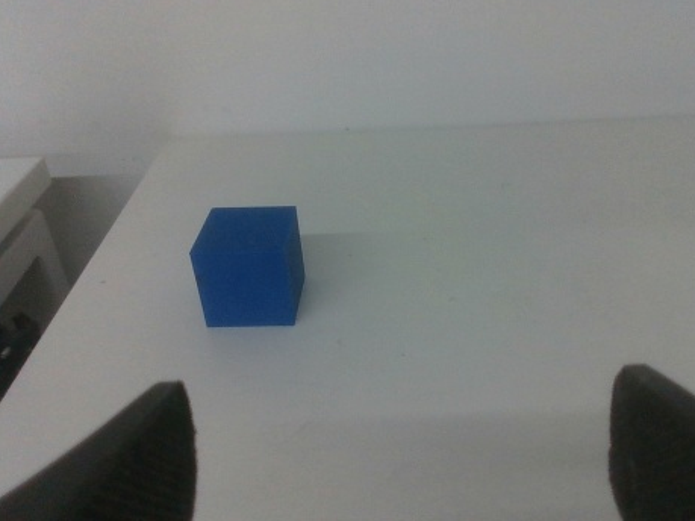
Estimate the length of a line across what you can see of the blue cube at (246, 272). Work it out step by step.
Physical size: about 6.8 cm
Endpoints: (245, 208), (248, 327)
Size in pixels = sqrt((248 - 245)^2 + (327 - 208)^2) = 119 px
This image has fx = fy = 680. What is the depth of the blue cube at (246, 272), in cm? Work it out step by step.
Distance = focal length * physical size / size in pixels = 680 * 6.8 / 119 = 38.9 cm
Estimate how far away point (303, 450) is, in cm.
31.4
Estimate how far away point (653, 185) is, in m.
0.520
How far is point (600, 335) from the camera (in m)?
0.372
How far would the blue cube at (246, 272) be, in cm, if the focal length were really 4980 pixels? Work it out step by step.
Distance = focal length * physical size / size in pixels = 4980 * 6.8 / 119 = 284.6 cm
